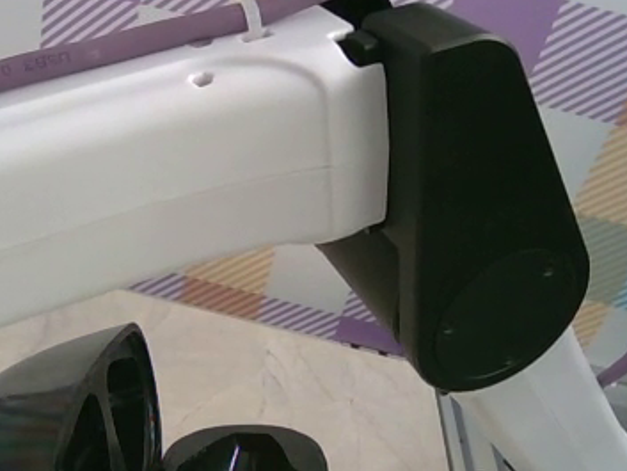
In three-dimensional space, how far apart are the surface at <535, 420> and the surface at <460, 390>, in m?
0.085
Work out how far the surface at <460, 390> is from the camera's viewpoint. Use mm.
228
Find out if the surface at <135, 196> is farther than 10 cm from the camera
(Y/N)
Y
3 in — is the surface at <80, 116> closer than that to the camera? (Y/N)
N
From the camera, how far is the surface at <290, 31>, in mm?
180
